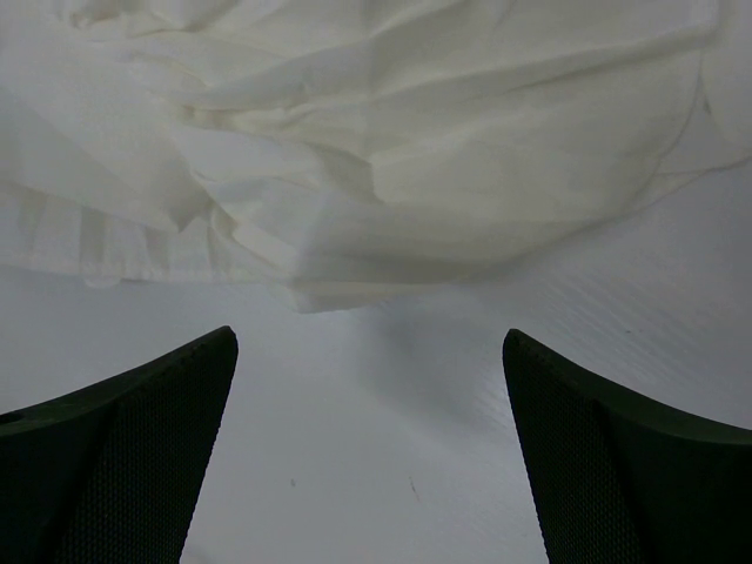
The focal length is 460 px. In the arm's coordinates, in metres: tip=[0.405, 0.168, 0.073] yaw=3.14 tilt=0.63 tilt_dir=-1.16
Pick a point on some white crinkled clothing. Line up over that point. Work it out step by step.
White crinkled clothing: pixel (346, 153)
Where the gripper would land: (410, 285)
Offset right in the image ≈ -0.015 m
Offset up in the image ≈ 0.056 m
Image right, in the arm's axes = (cos(yaw), sin(yaw)) = (cos(3.14), sin(3.14)) = (-1.000, 0.002)
Image up, in the arm's axes = (-sin(yaw), cos(yaw)) = (-0.002, -1.000)
Move = offset right × image right + offset up × image up = -0.015 × (-1.000, 0.002) + 0.056 × (-0.002, -1.000) = (0.015, -0.056) m
New position = tip + move = (0.405, 0.168) + (0.015, -0.056) = (0.420, 0.112) m
Length of the move = √(0.015² + (-0.056)²) = 0.058 m
Lined up to begin with (within 0.02 m)? 0.058 ≥ 0.02, so no
